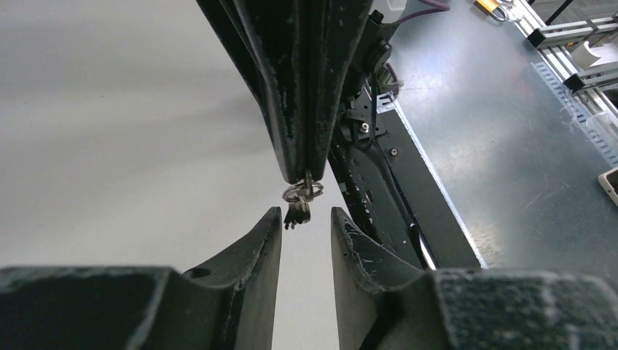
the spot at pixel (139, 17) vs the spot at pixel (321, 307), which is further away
That's the spot at pixel (139, 17).
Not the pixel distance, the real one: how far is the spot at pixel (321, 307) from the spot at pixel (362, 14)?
Best guess: 0.338 metres.
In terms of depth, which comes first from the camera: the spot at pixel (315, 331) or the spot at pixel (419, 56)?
The spot at pixel (315, 331) is closer.
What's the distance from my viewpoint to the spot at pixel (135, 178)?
About 0.373 metres.
